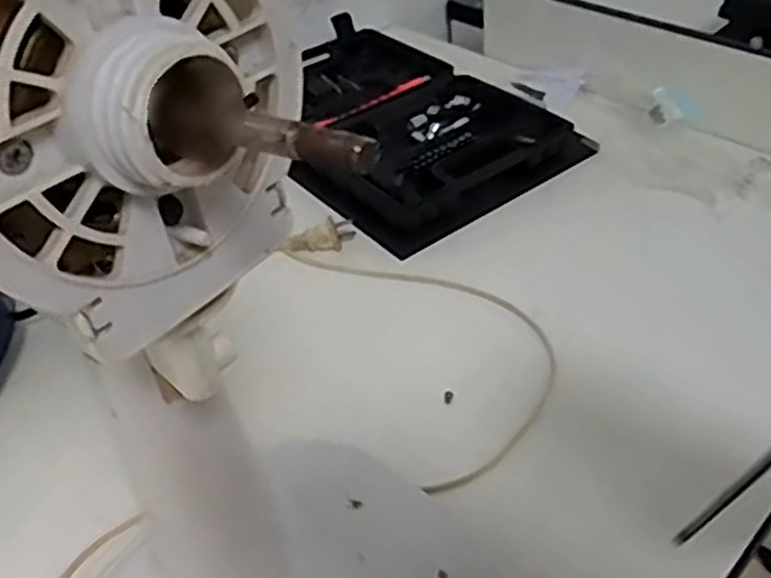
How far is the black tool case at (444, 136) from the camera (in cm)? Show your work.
Edges: (303, 52), (562, 173)
Real size ≈ 29.1 cm
Apparent size = √((562 - 303)² + (173 - 52)²) = 286 px
Focal length ≈ 770 px
Depth = focal length · real size / apparent size = 770 · 29.1 / 286 = 78.3 cm
